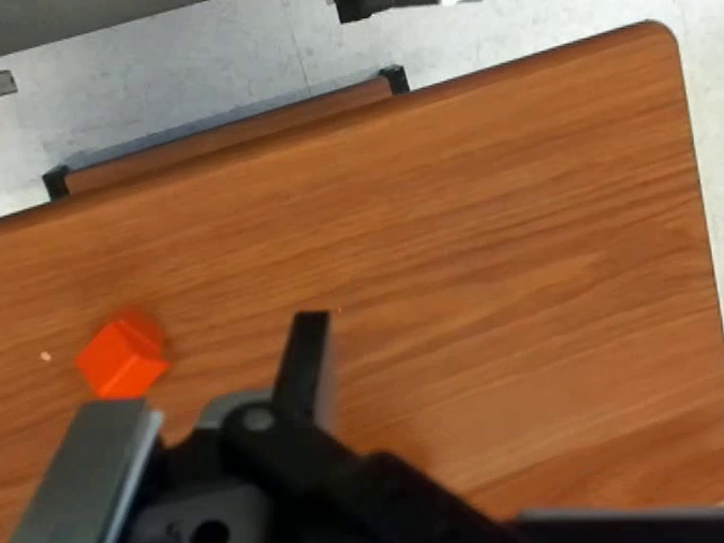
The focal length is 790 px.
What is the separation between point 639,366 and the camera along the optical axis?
521mm

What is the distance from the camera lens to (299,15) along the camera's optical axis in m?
1.19

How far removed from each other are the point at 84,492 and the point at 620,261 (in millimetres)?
444

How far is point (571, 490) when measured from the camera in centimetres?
54.4

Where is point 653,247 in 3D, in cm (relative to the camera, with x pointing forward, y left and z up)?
(49.5, -18.8, 1.6)

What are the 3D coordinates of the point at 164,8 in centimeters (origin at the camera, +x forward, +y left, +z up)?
(44.7, 11.0, 14.8)

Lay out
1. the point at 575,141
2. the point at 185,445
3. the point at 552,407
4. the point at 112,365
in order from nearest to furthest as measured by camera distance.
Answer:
the point at 185,445 → the point at 112,365 → the point at 575,141 → the point at 552,407

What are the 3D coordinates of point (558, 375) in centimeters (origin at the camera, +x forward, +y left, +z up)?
(51.4, -13.0, -6.8)

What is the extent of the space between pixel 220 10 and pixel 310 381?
3.727ft

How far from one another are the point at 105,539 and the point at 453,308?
0.41 metres

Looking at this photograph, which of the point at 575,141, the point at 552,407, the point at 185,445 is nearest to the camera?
the point at 185,445

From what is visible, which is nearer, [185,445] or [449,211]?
[185,445]

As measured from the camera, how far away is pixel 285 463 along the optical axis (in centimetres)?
10.5

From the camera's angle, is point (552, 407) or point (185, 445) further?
point (552, 407)

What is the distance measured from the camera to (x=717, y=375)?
532 millimetres

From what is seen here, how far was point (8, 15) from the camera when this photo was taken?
1.445ft

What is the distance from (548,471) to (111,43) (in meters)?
0.92

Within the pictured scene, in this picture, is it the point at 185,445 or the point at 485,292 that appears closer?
the point at 185,445

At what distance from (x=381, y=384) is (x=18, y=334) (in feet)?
0.69

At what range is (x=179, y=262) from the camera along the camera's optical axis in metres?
0.46

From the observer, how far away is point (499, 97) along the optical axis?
0.45 meters

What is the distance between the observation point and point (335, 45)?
1.21 meters

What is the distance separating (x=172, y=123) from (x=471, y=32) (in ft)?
1.59
